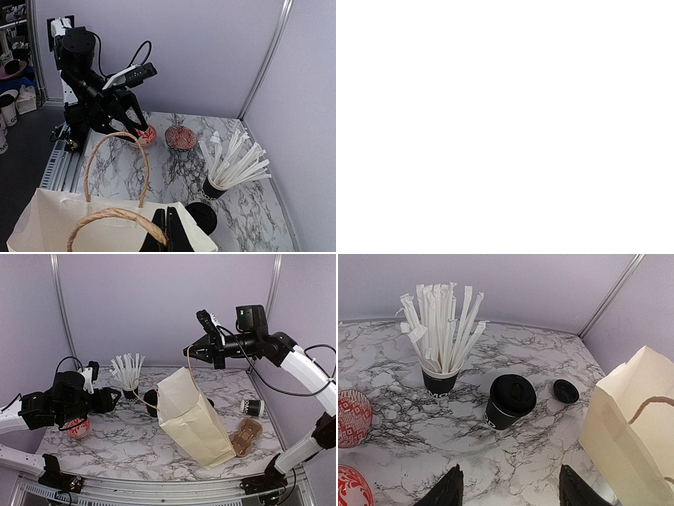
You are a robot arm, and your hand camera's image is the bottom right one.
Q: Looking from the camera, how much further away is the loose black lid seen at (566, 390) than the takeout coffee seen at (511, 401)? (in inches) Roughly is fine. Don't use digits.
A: Ten inches.
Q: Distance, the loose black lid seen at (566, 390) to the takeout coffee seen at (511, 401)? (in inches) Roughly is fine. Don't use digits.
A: Twelve inches.
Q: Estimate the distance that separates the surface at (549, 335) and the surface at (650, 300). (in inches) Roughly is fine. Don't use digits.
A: Twenty inches.
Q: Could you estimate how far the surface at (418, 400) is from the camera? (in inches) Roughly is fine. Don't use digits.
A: Fourteen inches.
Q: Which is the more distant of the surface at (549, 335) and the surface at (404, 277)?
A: The surface at (549, 335).
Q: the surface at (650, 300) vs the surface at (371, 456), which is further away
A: The surface at (650, 300).
